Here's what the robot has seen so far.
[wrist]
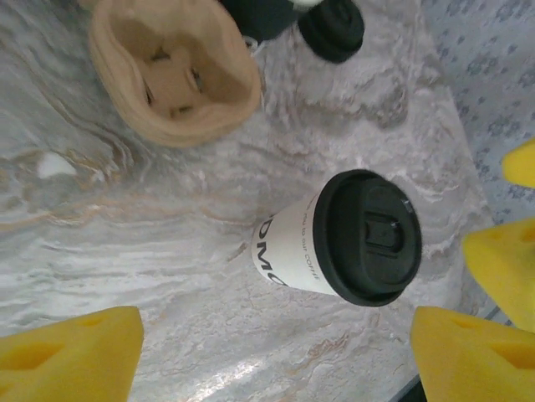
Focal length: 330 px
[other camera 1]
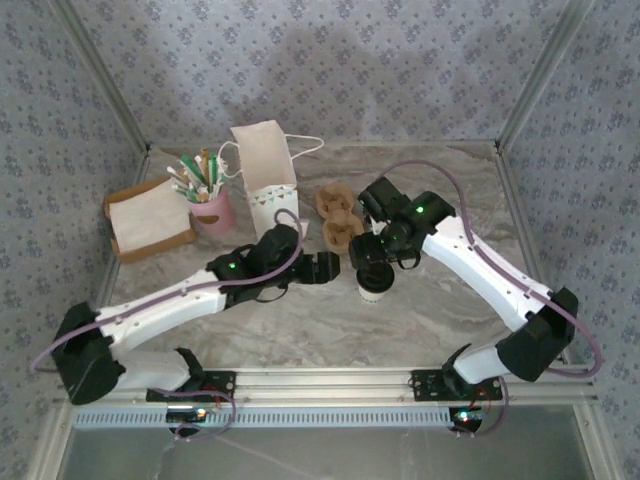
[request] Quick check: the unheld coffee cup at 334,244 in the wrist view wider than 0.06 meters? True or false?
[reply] True
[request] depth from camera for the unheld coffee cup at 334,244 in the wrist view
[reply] Approximately 0.190 meters
